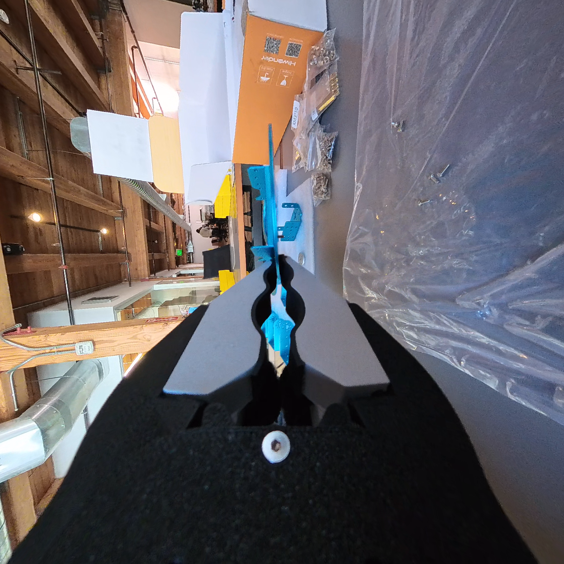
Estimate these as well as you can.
depth gap the orange box at (268,91) vs the thin blue plate at (272,214): 8 inches.
depth gap the spot at (136,292) vs the grey table at (345,137): 184 inches.
depth gap the spot at (253,200) vs the spot at (239,128): 32 inches.
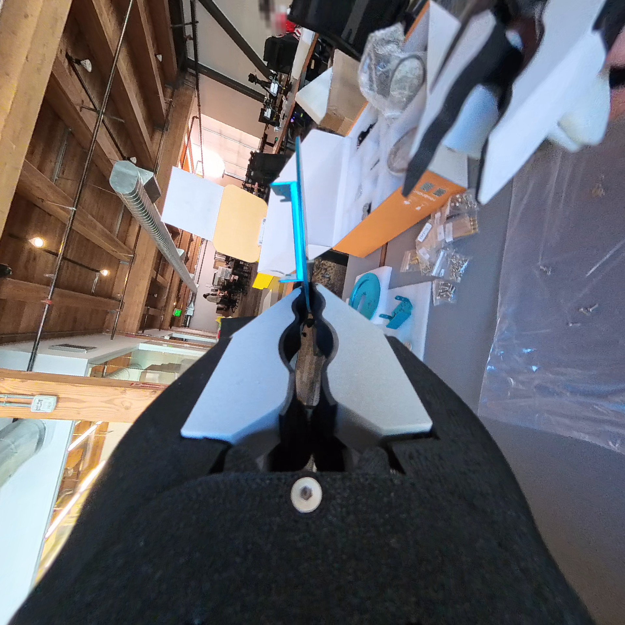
depth gap the spot at (598,318) vs the blue bracket at (299,232): 4 inches.
depth gap the spot at (351,84) vs the spot at (450,188): 88 inches.
depth gap the spot at (20,23) vs the spot at (251,488): 77 inches.
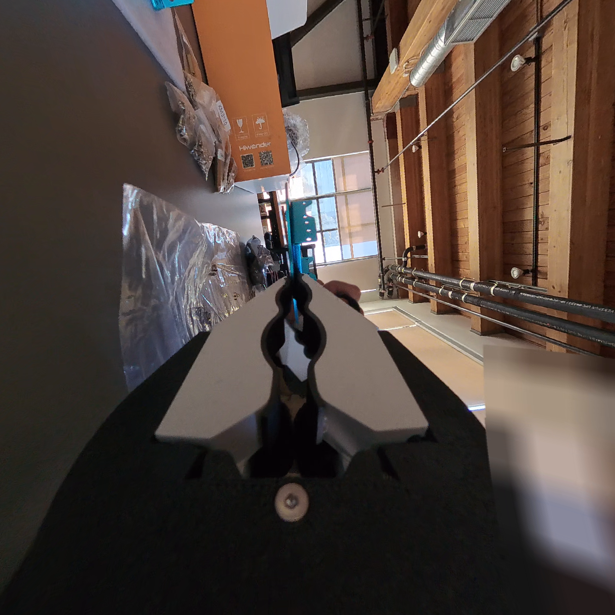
depth gap the orange box at (241,86) vs the grey table at (32,148): 10 inches.
depth gap the spot at (263,211) vs the perforated blue bracket at (299,227): 161 inches.
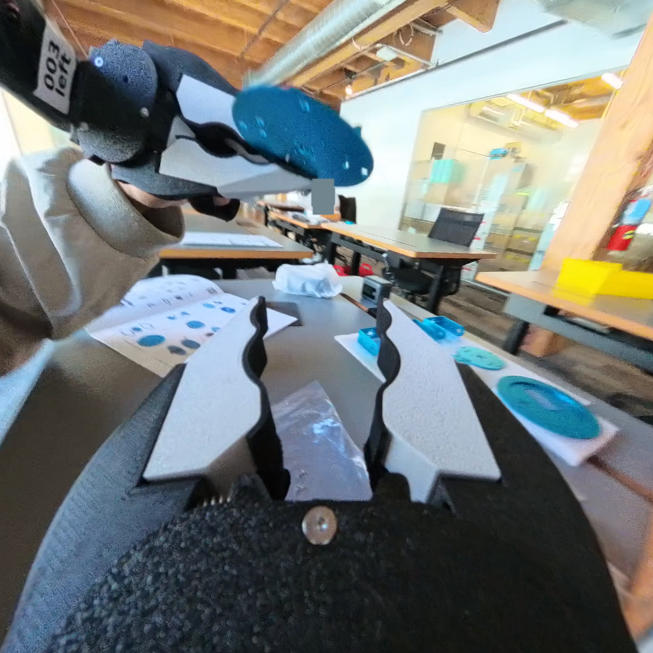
depth gap the grey counter at (317,343) vs the round blue plate at (301,136): 15 inches.
depth gap the spot at (135,338) vs the spot at (346,438): 6 inches.
